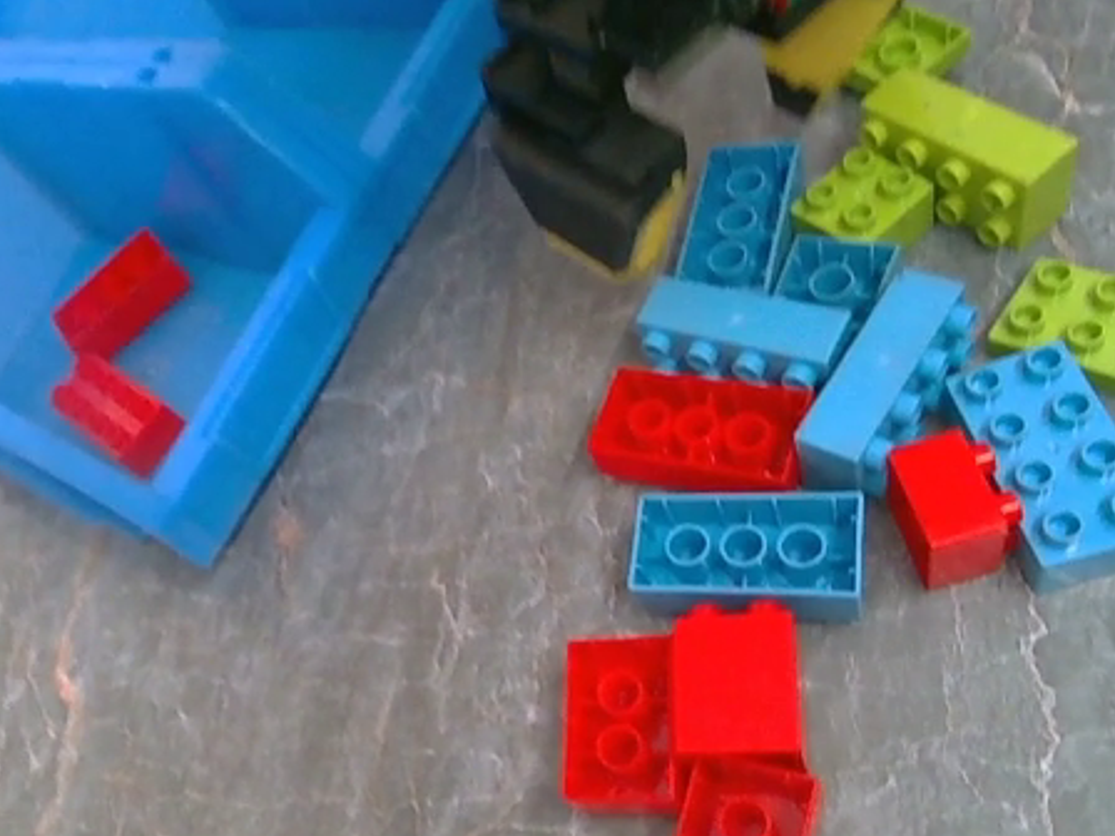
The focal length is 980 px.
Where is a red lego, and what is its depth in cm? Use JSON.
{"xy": [956, 518], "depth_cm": 25.3}
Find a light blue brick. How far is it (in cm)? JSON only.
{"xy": [1101, 521], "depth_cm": 25.0}
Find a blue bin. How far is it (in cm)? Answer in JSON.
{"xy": [265, 108], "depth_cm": 35.0}
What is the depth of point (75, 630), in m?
0.41
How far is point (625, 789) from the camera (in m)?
0.27
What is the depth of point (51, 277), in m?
0.52
